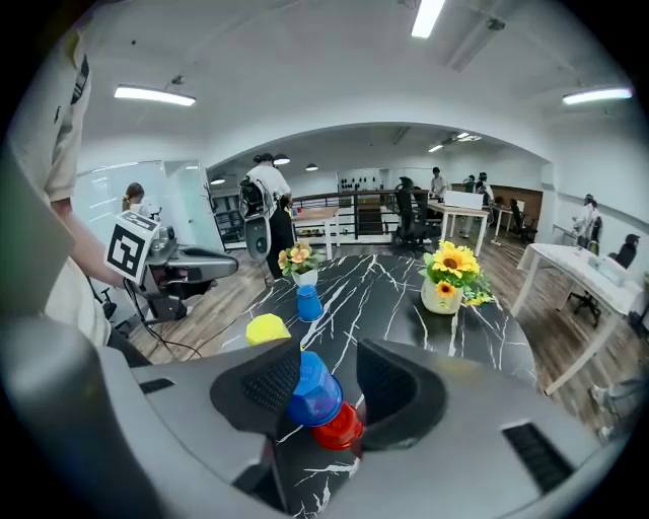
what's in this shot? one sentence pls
A wide fisheye view from a gripper with dark jaws around a blue cup, over a black marble-patterned table with other colourful cups and potted flowers, in an open office-like room with several people.
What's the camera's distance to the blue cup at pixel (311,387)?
around 0.3 feet
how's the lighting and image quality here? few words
Brightly lit, slightly soft, strong fisheye distortion
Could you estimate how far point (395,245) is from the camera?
around 8.4 feet
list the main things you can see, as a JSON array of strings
["gripper jaws", "blue cups", "red cup", "yellow cup", "potted flowers", "black marble-patterned table", "handheld device with black-and-white square marker", "white tables", "office chairs", "people", "ceiling lights"]
